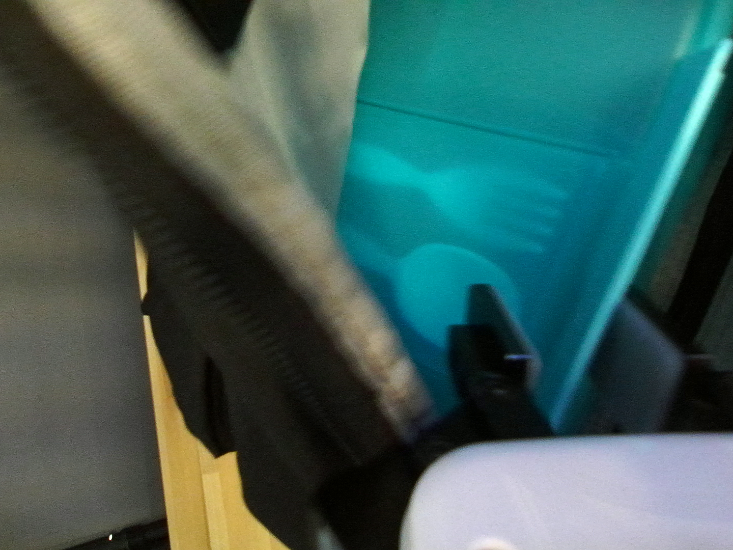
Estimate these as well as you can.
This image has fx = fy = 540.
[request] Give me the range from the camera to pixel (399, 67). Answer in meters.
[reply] 0.194 m
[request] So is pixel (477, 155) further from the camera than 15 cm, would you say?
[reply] yes
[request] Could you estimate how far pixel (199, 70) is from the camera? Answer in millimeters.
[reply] 90 mm
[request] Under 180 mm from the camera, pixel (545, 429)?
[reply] yes
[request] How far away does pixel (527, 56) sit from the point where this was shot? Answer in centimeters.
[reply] 17.8 cm
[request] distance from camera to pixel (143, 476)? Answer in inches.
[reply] 25.9 in
